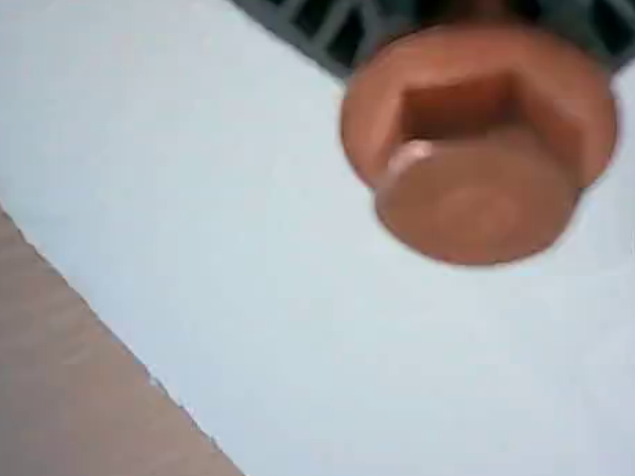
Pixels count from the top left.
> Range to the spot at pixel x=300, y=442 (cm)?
19.3 cm
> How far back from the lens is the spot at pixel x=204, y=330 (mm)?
202 mm
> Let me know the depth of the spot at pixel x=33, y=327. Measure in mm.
192 mm
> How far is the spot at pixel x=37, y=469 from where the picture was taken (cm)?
17.6 cm
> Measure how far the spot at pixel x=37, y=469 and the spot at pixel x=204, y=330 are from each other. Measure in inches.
2.4 in
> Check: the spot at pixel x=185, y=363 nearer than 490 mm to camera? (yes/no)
yes
